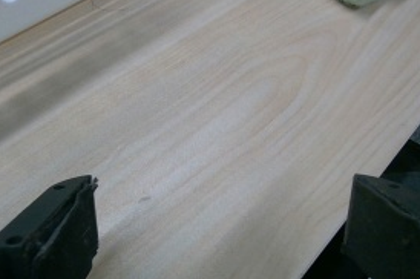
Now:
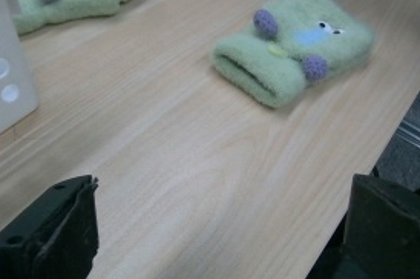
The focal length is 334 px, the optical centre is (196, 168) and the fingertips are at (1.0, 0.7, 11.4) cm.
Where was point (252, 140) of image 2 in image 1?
[333, 33]
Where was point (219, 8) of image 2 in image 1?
out of view
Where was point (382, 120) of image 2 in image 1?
out of view
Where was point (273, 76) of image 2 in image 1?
out of view
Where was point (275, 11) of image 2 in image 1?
out of view
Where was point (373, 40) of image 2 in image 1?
out of view
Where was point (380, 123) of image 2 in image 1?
out of view
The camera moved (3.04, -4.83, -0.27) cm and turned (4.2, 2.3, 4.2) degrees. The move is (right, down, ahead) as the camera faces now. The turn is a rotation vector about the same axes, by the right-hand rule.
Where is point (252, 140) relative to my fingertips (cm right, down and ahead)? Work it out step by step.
In image 1: (333, 33)
Lens distortion: small
With the camera's turn undone = (333, 33) rotated by (-4.2, -2.3, -4.2) degrees = (305, 54)
Parallax in y = 54 - 140 = -86 px
Pixels from centre = 54 - 168 = -114 px
Depth = (focal length * move down - pixels from centre * move ahead) / parallax = (334 * (-4.83) - (-114) * (-0.27)) / (-86) = (-1613.22 - 30.78) / (-86) = -1644 / (-86) = 19.1 cm
Right of the camera = (x - centre x) * depth / focal length = (252 - 196) * 19.1 / 334 = 3.2 cm
Down from the camera = (y - centre y) * depth / focal length = (140 - 168) * 19.1 / 334 = -1.6 cm
Offset = (right, down, depth) - fingertips = (3.2, -1.6, 19.1) - (1.0, 0.7, 11.4) = (2.2, -2.3, 7.7) cm
If I closed now, would that point be between the fingertips? no
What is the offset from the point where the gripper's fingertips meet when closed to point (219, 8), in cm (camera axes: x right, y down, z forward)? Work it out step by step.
In image 1: out of view, so can't triangulate
Depth by eye: about 26.1 cm
Right of the camera = (x - centre x) * depth / focal length = (219 - 196) * 26.1 / 334 = 1.8 cm
Down from the camera = (y - centre y) * depth / focal length = (8 - 168) * 26.1 / 334 = -12.5 cm
Offset = (right, down, depth) - fingertips = (1.8, -12.5, 26.1) - (1.0, 0.7, 11.4) = (0.8, -13.2, 14.7) cm
If I closed now, would that point be between the fingertips? no
